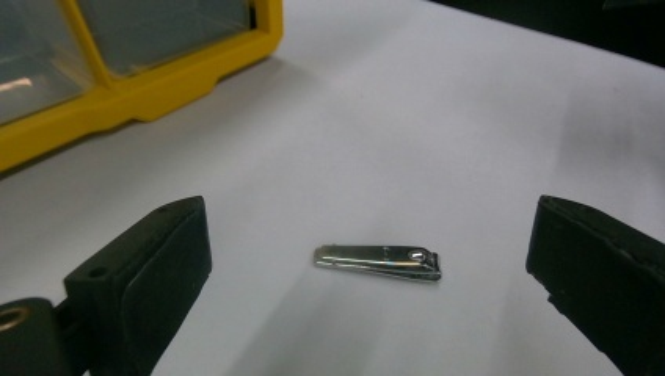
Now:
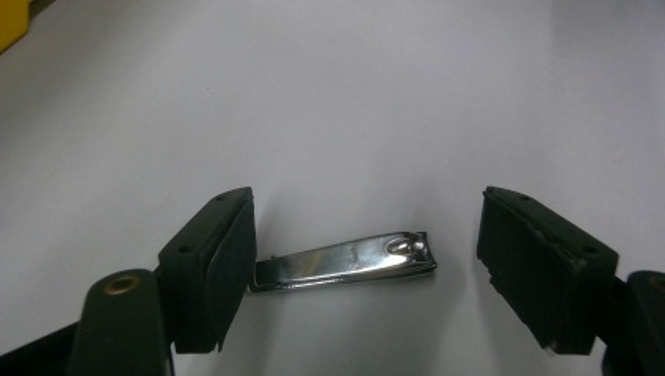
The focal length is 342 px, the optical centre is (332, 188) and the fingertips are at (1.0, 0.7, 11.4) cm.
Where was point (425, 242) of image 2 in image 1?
[435, 259]
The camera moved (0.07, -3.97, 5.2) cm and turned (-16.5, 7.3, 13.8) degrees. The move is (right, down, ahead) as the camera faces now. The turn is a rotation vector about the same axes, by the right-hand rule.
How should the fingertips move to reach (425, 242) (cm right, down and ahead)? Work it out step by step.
Match in image 1: (435, 259)
Lens distortion: small
Without the rotation = (435, 259) rotated by (16.5, -7.3, -13.8) degrees = (390, 139)
Disparity in y = 139 - 242 = -103 px
Pixels from centre = 139 - 188 = -49 px
Depth = (focal length * move down - pixels from centre * move ahead) / disparity = (342 * (-3.97) - (-49) * 5.2) / (-103) = (-1357.74 - (-254.8)) / (-103) = -1102.94 / (-103) = 10.7 cm
Right of the camera = (x - centre x) * depth / focal length = (425 - 332) * 10.7 / 342 = 2.9 cm
Down from the camera = (y - centre y) * depth / focal length = (242 - 188) * 10.7 / 342 = 1.7 cm
From the fingertips = (right, down, depth) - fingertips = (2.9, 1.7, 10.7) - (1.0, 0.7, 11.4) = (1.9, 1.0, -0.7) cm
If I closed now, would that point be between the fingertips? yes
